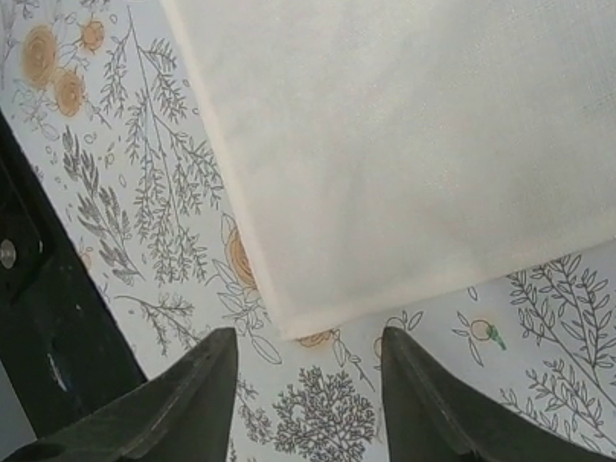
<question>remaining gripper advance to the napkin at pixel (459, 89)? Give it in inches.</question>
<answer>4.6</answer>
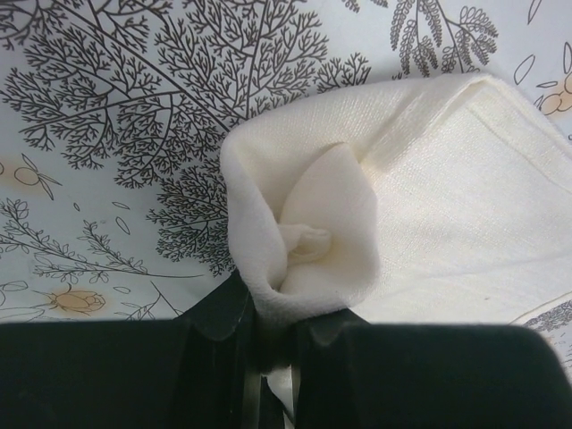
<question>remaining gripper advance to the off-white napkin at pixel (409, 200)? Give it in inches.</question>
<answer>0.6</answer>
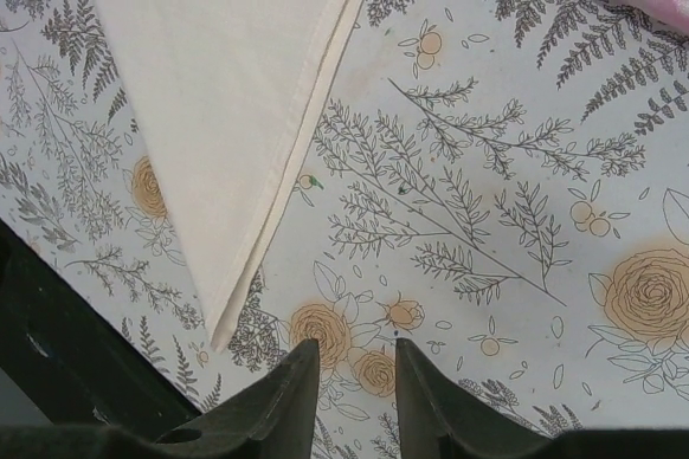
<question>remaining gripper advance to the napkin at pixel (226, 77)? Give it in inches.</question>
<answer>7.1</answer>
